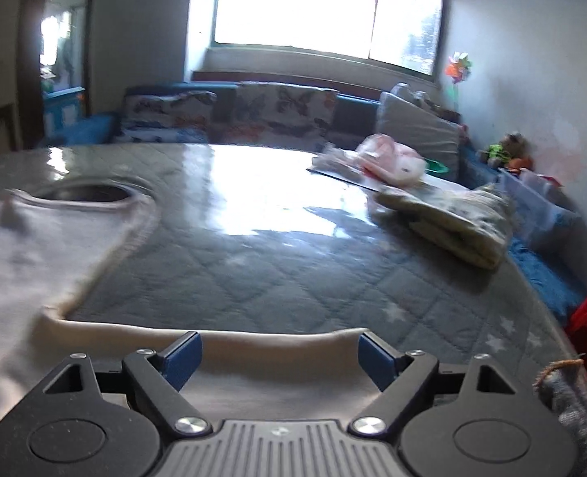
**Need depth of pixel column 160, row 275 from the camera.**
around 24.0 centimetres

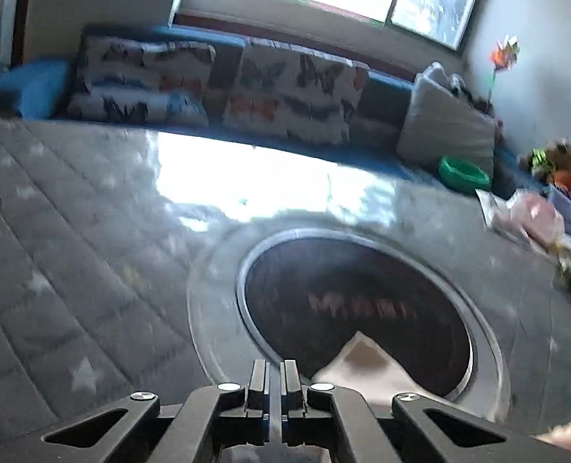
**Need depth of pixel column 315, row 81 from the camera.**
around 178.3 centimetres

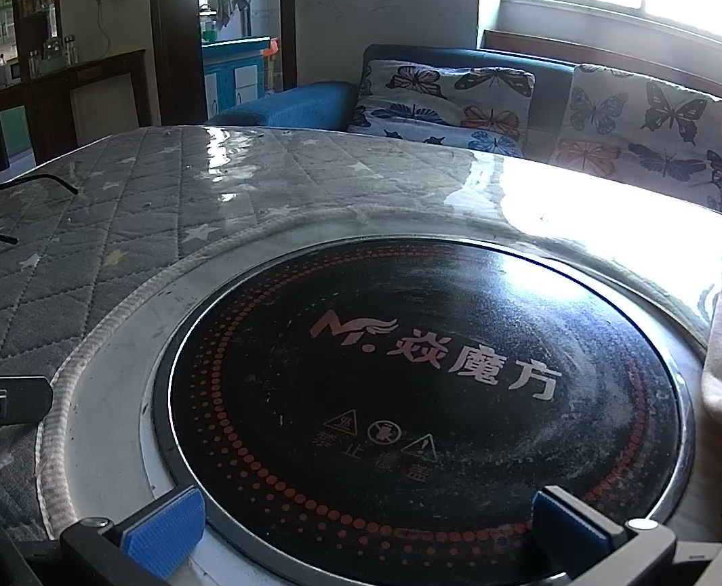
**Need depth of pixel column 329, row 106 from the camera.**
around 166.8 centimetres

